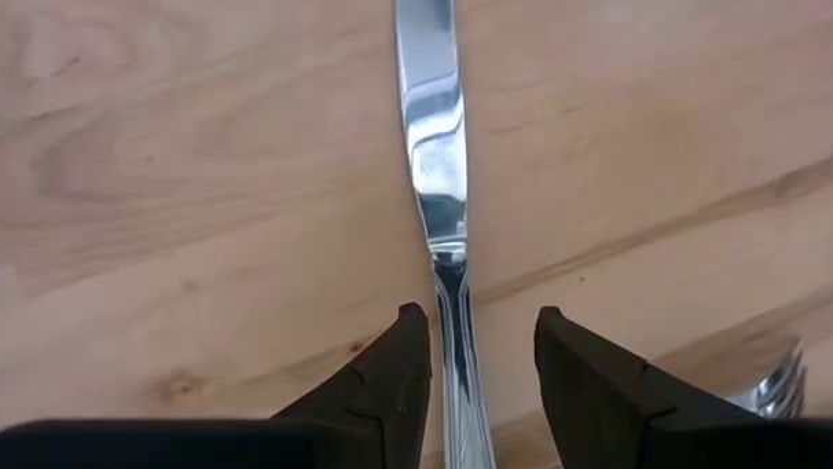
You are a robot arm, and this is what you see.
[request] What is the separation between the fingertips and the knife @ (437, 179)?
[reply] About 0.051 metres.
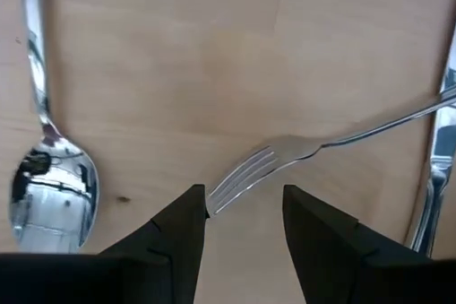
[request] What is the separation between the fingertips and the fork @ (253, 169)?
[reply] About 0.024 metres.
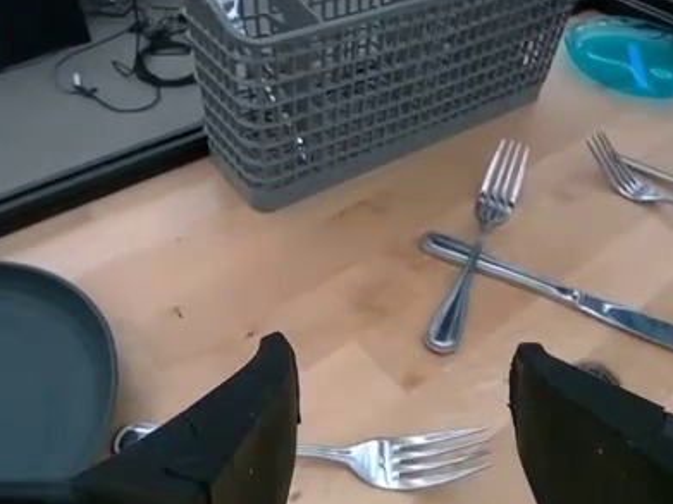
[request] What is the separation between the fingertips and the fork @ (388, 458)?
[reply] About 0.188 metres.
